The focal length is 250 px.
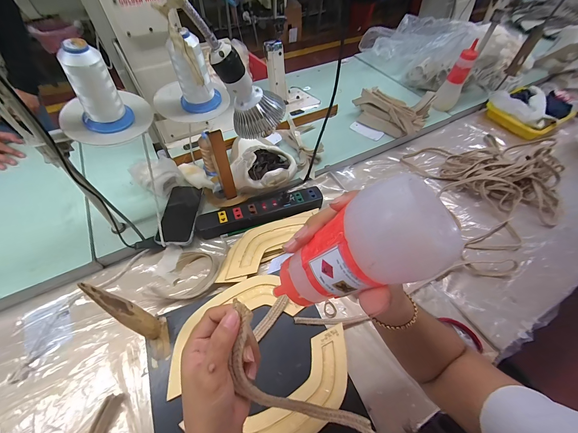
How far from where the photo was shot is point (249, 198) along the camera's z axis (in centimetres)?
62.5

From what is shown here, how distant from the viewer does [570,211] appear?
2.571 feet

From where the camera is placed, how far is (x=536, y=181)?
2.103 feet

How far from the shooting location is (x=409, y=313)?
0.873 feet

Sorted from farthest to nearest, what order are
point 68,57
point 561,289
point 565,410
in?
point 561,289
point 68,57
point 565,410

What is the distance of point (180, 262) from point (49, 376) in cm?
27.1

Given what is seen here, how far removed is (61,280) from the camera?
0.517 metres

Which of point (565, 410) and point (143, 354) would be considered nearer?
point (565, 410)

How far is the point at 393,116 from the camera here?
74.2 cm

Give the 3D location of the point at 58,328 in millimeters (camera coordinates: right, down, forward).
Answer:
(-431, 210, 475)

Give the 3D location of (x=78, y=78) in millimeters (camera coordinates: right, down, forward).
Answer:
(-278, -182, 336)

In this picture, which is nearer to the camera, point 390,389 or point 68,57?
point 68,57

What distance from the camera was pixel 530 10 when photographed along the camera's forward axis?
1.154 m

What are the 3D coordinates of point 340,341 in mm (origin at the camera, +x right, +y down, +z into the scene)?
(91, 218, 444)

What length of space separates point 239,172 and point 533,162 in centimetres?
75.3

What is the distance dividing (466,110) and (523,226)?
1.575 feet

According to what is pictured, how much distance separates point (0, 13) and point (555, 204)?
5.207 feet

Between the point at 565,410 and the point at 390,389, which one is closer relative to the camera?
the point at 565,410

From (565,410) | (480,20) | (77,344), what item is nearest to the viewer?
(565,410)

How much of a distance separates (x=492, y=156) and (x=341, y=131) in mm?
422

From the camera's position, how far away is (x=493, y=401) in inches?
9.68

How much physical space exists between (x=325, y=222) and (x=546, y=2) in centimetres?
166.0

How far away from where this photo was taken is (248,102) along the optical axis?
37.7 centimetres
